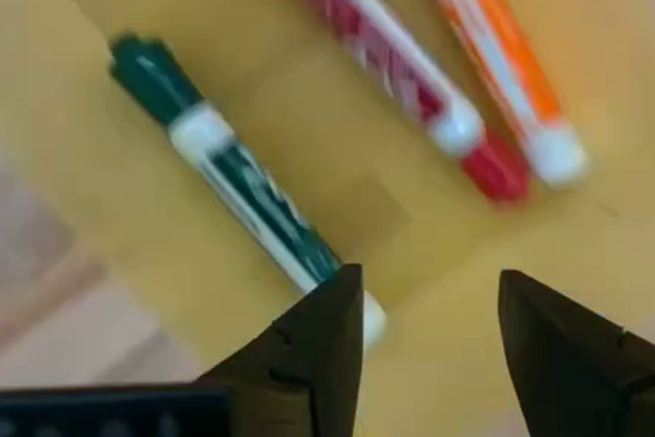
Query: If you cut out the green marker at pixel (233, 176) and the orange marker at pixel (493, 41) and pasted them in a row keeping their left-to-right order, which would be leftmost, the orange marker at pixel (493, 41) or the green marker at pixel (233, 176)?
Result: the green marker
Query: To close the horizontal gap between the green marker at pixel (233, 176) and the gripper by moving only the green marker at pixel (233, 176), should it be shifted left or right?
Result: right
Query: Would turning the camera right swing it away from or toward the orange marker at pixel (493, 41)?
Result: toward
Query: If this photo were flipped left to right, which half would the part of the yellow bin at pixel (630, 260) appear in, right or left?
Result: left
